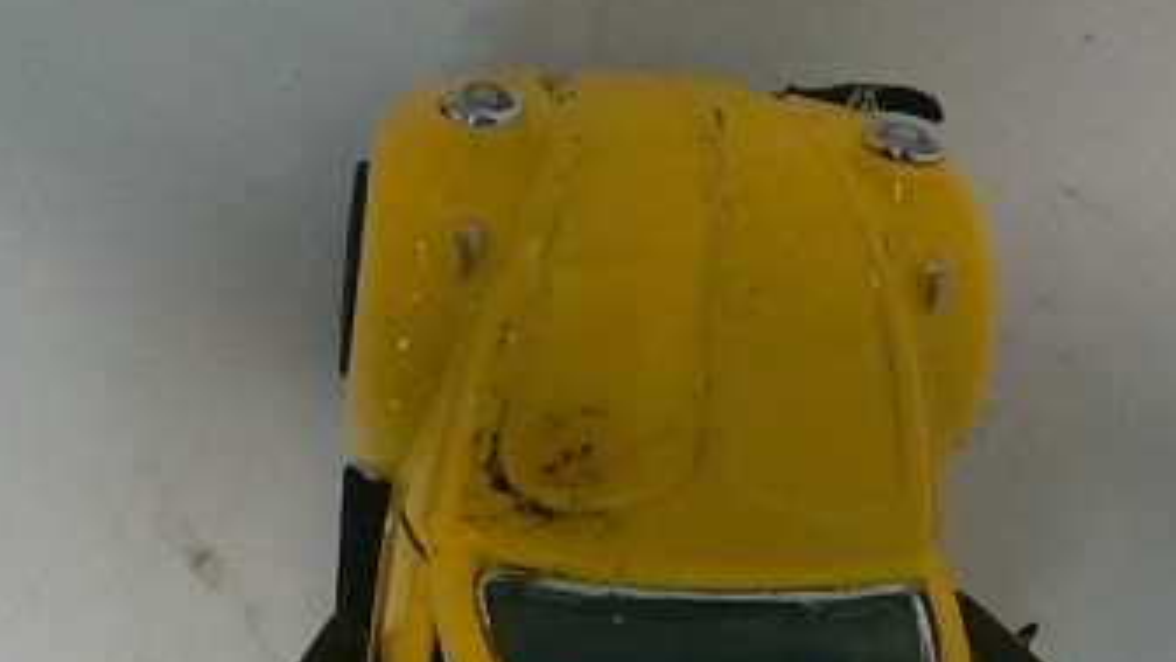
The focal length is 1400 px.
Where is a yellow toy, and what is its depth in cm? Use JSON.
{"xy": [666, 352], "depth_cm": 8.4}
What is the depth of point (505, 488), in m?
0.08
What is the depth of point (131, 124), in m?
0.11
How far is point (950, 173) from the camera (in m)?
0.09
